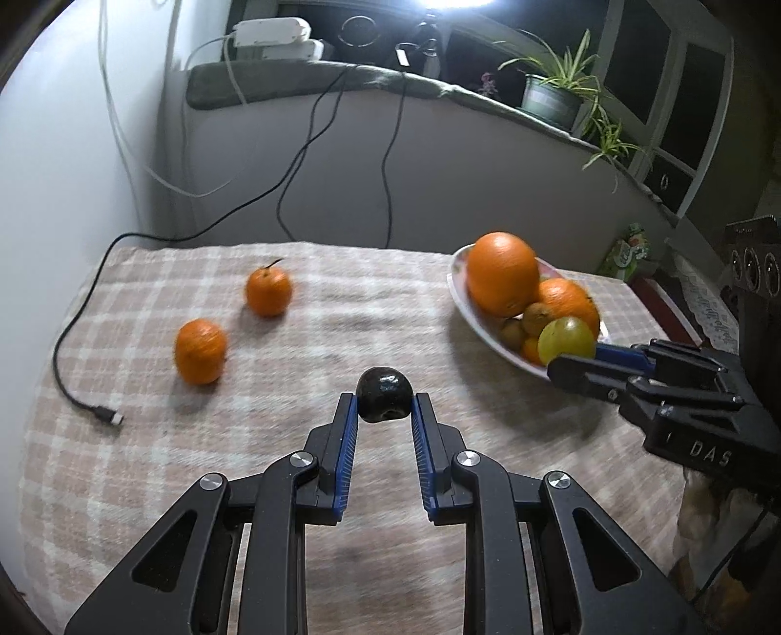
Does a 1 centimetre opening suffice to grasp the small dark round fruit at (383, 391) across its width?
Options: Yes | No

No

Compute the depth of the small dark round fruit at (383, 391) in camera coordinates.
Options: 11.7 centimetres | 2.6 centimetres | 5.5 centimetres

11.7 centimetres

The small dark round fruit at (383, 391) to the green fruit at (570, 336), how far?
Options: 5.1 centimetres | 1.3 centimetres | 10.0 centimetres | 2.6 centimetres

10.0 centimetres

Work out how far the potted plant at (554, 95) is from the brown fruit at (538, 314).
Options: 61.7 centimetres | 96.4 centimetres

61.7 centimetres

